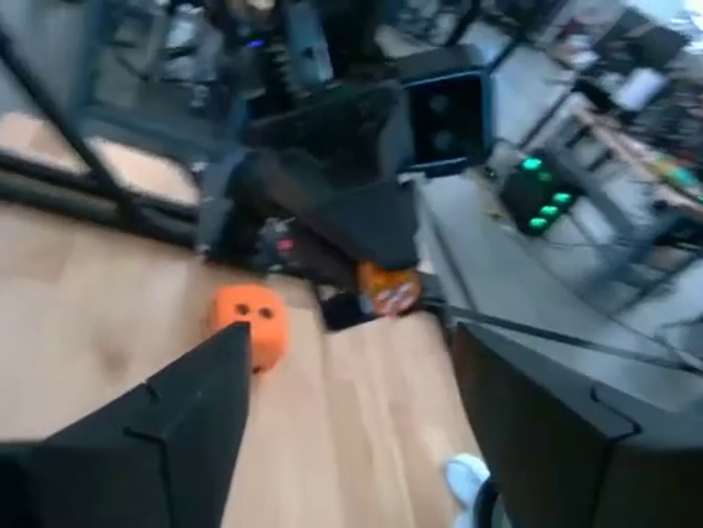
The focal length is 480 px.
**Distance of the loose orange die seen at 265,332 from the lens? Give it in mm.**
~517 mm

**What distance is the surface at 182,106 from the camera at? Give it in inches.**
~87.4 in

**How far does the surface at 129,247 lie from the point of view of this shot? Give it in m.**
~0.611 m

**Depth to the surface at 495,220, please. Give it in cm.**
~386.9 cm

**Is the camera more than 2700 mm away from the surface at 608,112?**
yes

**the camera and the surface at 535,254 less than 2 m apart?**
no

